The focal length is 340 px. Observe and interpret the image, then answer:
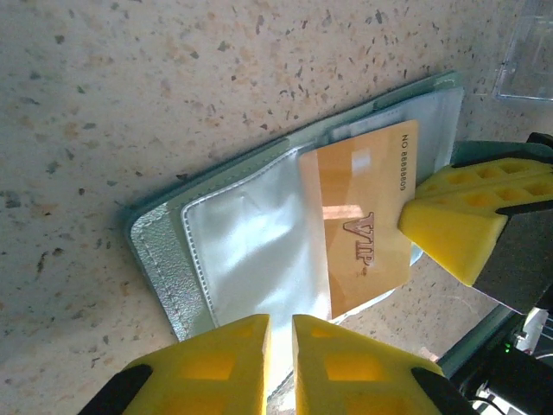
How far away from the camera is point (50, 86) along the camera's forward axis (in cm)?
7.1

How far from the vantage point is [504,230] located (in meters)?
0.13

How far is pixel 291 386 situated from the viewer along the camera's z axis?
161mm

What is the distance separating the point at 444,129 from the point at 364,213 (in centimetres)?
6.1

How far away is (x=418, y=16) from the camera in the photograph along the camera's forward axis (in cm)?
13.8

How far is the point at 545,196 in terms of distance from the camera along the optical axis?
12.8 centimetres

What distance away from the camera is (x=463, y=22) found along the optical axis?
15.9 centimetres

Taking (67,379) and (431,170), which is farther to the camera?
(431,170)

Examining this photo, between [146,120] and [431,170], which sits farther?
[431,170]

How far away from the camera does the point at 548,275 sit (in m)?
0.13

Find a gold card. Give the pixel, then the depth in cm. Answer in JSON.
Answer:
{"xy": [367, 224], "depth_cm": 14.3}

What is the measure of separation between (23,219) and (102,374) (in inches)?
2.11

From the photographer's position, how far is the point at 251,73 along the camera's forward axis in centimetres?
9.9

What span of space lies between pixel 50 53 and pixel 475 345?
0.45 meters

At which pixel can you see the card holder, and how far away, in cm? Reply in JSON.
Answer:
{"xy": [233, 233], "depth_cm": 10.8}

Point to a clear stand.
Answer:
(527, 52)

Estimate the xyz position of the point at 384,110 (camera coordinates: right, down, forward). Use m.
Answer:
(0.043, -0.039, 0.134)

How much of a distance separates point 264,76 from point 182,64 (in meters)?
0.03

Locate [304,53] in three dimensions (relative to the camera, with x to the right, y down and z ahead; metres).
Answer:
(0.009, -0.050, 0.109)

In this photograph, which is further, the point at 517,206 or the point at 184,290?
the point at 517,206
